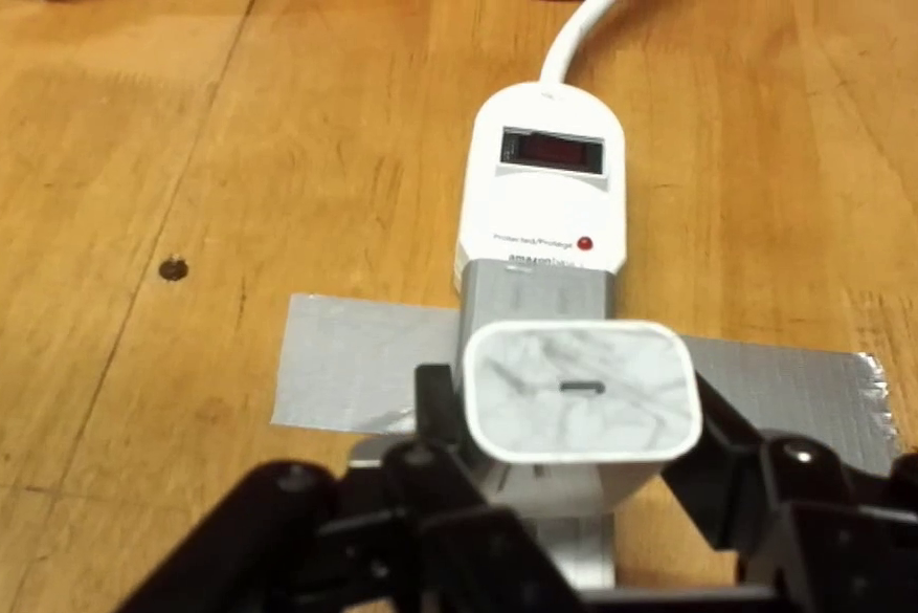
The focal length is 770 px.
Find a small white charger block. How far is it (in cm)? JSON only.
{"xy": [580, 391], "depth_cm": 14.3}
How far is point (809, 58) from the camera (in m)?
0.321
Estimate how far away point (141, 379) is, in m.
0.232
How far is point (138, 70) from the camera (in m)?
0.299
